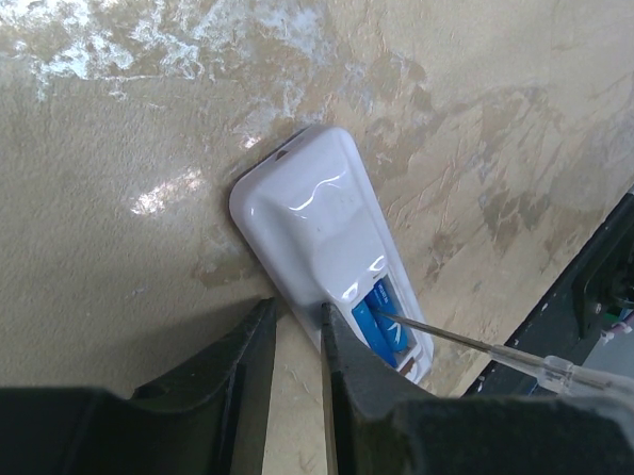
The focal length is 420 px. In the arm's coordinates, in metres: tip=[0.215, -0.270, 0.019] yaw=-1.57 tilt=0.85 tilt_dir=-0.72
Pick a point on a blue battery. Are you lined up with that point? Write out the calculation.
Blue battery: pixel (378, 298)
Going straight down, the gripper lands at: (297, 311)
Error right in the image: about 0.032 m
Error up in the image: about 0.000 m
Image right, in the arm's axes = (cos(yaw), sin(yaw)) = (cos(-1.57), sin(-1.57)) = (0.001, -1.000)
Image up, in the arm's axes = (-sin(yaw), cos(yaw)) = (1.000, 0.001)
Move = error right * image right + error up * image up = 0.032 * (0.001, -1.000) + 0.000 * (1.000, 0.001) = (0.000, -0.032) m
Goal = tip + move = (0.215, -0.270) + (0.000, -0.032) = (0.215, -0.302) m
Length of the move = sqrt(0.000^2 + (-0.032)^2) = 0.032 m
Lined up (within 0.02 m)? 0.032 >= 0.02, so no
